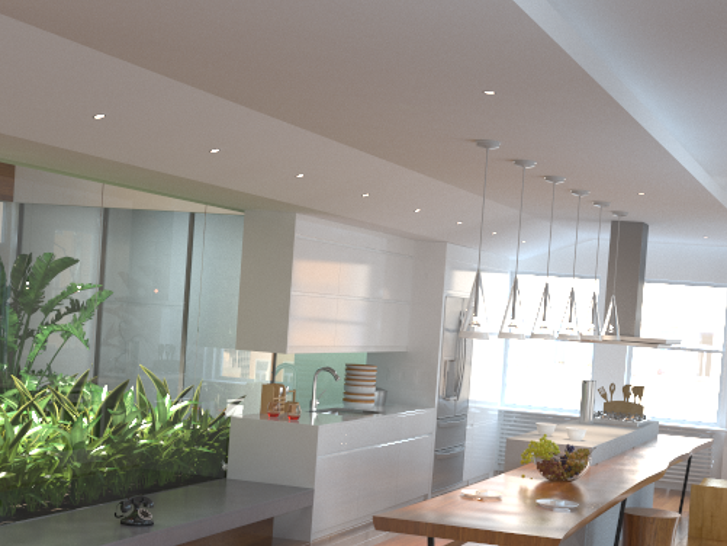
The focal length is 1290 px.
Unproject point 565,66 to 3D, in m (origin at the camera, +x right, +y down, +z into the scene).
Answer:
(0.69, -0.70, 4.40)

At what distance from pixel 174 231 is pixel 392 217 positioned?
1.80m

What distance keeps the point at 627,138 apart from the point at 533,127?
1.53ft

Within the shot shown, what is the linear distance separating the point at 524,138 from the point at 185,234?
9.76 ft

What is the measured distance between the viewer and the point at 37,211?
23.2 ft

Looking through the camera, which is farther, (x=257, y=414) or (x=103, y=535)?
(x=257, y=414)

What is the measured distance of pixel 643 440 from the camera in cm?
1040

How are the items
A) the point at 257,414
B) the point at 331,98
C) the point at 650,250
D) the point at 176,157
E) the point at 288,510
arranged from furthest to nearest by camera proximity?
the point at 650,250 > the point at 257,414 > the point at 288,510 > the point at 176,157 > the point at 331,98

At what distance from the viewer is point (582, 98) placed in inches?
196

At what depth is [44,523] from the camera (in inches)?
277

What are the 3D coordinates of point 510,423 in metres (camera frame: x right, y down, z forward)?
(1.55, 1.59, 13.53)

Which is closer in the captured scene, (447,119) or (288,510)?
(447,119)

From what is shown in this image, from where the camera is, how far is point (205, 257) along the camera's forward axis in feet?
28.7

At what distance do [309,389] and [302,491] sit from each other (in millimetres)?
1769

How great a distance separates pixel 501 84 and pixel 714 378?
8.84 meters

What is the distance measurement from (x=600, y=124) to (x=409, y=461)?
5.62 m

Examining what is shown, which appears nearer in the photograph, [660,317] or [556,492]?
[556,492]

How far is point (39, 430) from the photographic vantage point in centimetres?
717

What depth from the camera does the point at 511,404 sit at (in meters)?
13.7

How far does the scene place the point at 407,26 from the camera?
4.03 meters

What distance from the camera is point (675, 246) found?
1309cm

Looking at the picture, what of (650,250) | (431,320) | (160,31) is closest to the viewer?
(160,31)

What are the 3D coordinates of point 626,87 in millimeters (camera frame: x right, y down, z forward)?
(1053, -743, 5146)
